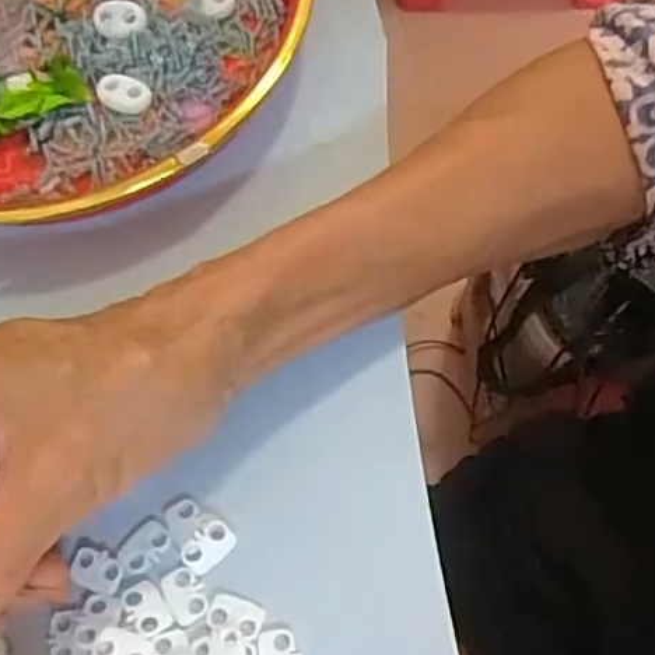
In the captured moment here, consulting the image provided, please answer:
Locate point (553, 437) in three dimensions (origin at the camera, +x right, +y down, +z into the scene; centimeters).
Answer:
(12.4, 6.1, 43.9)

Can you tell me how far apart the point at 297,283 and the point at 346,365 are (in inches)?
1.95

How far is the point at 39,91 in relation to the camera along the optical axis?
1.135ft

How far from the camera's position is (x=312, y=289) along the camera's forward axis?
25.7cm

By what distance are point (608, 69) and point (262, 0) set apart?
0.520 feet

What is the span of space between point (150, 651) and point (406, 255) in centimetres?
15.2

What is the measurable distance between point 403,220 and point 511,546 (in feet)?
0.687

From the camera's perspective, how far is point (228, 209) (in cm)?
33.6

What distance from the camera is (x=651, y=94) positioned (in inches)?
11.31

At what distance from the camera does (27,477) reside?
20.9 cm

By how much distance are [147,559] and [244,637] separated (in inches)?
1.69

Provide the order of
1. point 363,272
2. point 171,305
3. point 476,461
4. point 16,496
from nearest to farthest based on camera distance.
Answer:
point 16,496, point 171,305, point 363,272, point 476,461

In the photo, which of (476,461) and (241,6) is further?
(476,461)

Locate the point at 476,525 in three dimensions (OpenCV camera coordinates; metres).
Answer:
(0.077, 0.103, 0.409)

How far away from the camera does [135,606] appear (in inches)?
10.11

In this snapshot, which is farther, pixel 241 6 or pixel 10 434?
pixel 241 6

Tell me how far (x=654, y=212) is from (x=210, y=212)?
171mm

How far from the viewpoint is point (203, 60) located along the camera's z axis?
355 millimetres

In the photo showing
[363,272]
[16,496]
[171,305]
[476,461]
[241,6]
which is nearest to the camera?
[16,496]

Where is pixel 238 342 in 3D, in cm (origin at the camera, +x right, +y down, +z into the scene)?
(-2.6, 0.5, 24.2)

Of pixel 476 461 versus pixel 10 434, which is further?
pixel 476 461

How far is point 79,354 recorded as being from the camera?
0.723 ft

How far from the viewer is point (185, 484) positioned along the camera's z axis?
0.909 feet
